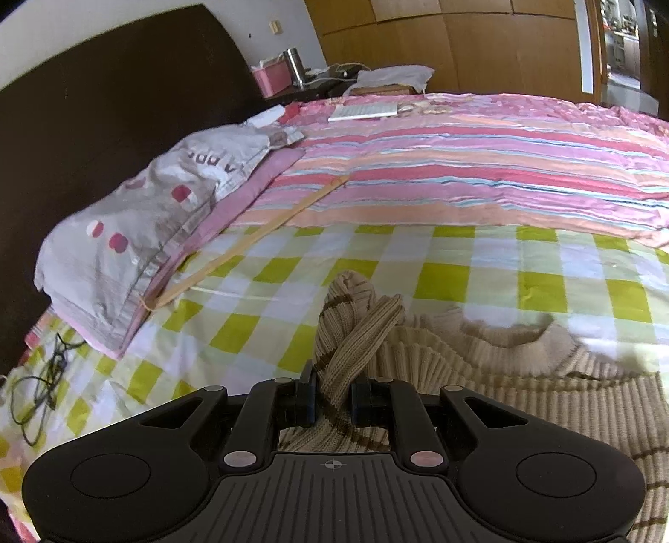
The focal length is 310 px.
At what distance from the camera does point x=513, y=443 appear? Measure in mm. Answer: About 54 millimeters.
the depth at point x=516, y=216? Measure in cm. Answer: I'd estimate 37.7 centimeters.
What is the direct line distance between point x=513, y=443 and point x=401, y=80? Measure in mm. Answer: Around 1296 millimeters.
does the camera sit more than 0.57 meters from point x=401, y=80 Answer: yes
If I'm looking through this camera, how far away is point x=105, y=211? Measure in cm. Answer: 46.5 centimeters or so.
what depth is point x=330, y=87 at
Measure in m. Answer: 1.176 meters.
